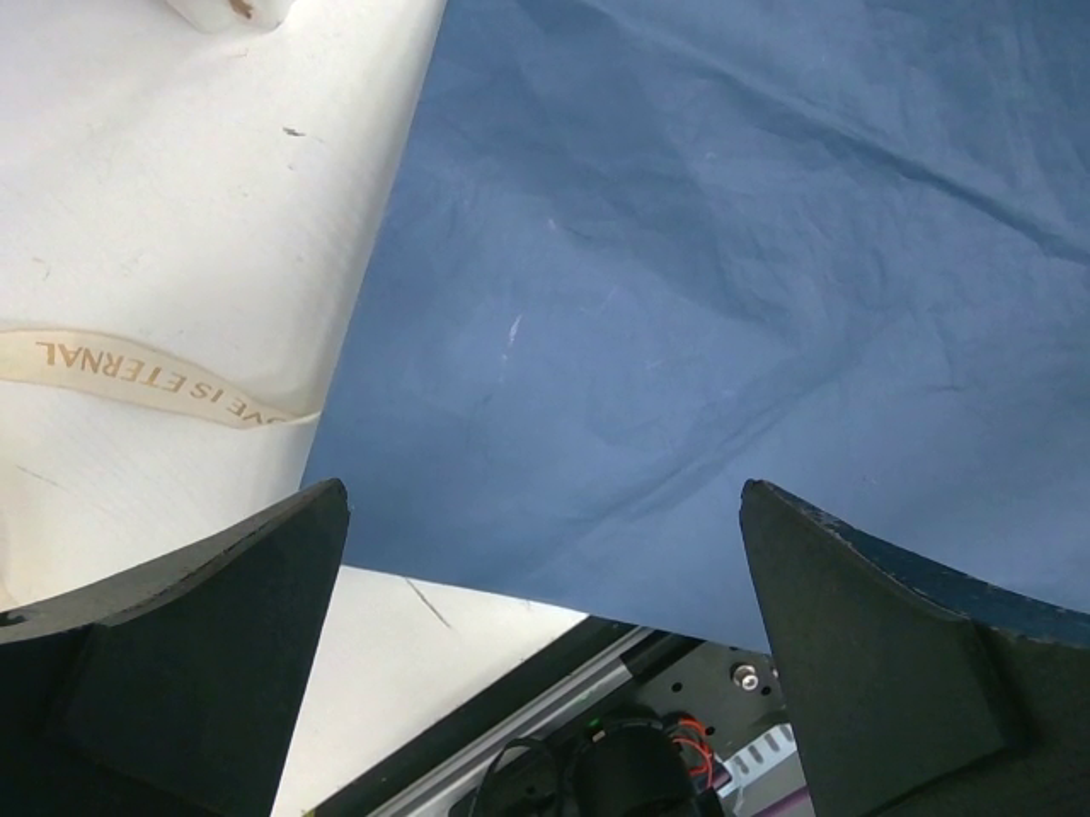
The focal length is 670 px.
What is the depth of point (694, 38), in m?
0.286
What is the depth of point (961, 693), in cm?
6.9
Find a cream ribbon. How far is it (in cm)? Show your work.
Pixel: (96, 365)
Endpoints: (151, 407), (163, 352)
Span in the image = sqrt((163 - 151)^2 + (407 - 352)^2) = 56 px
Real span ≈ 2.4 cm
Depth = focal length * real span / span in the image = 670 * 2.4 / 56 = 28.7 cm
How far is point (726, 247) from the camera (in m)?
0.314
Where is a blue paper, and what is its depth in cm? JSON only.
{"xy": [705, 245], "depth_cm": 31.1}
